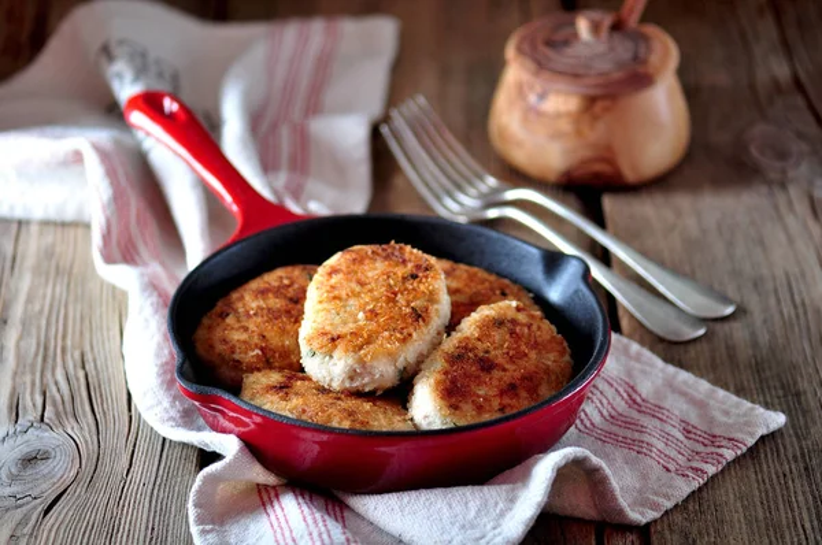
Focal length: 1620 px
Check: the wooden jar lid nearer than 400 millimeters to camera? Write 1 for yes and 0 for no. 0
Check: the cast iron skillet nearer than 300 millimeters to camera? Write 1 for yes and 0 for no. 0
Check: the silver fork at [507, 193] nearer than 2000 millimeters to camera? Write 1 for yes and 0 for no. 1
